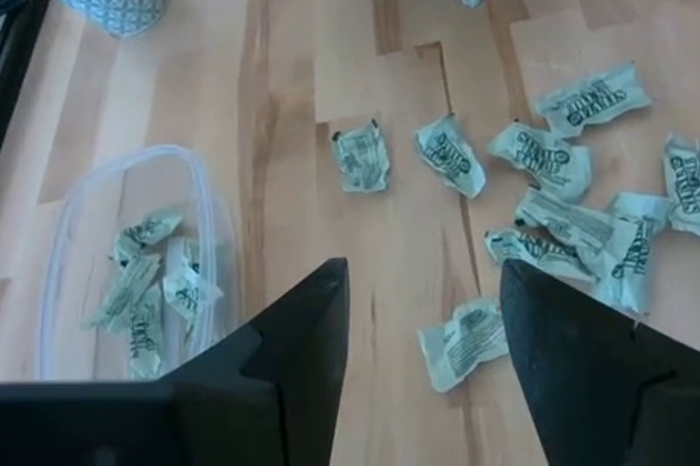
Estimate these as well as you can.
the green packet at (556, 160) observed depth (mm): 260
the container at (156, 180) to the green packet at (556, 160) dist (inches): 10
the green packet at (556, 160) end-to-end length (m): 0.05
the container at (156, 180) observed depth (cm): 34
